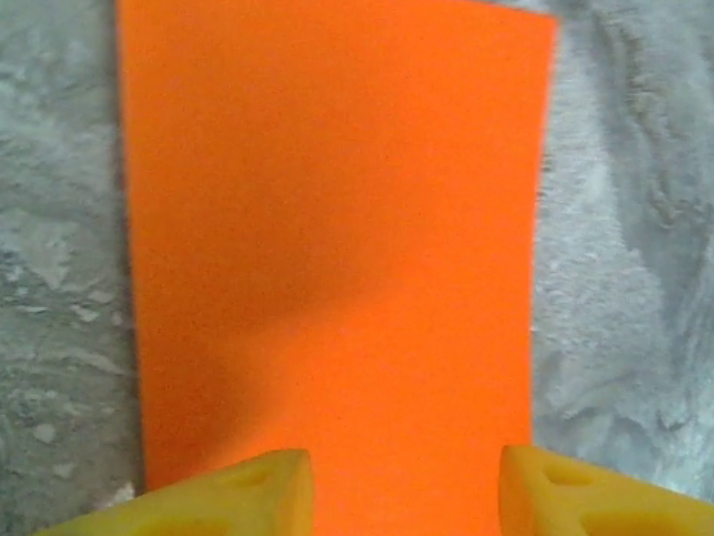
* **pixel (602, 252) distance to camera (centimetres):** 17.5
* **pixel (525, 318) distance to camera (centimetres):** 15.3
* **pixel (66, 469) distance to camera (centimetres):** 8.8
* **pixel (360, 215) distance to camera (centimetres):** 10.8
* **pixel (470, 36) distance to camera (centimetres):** 11.6
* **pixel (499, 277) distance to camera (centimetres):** 14.1
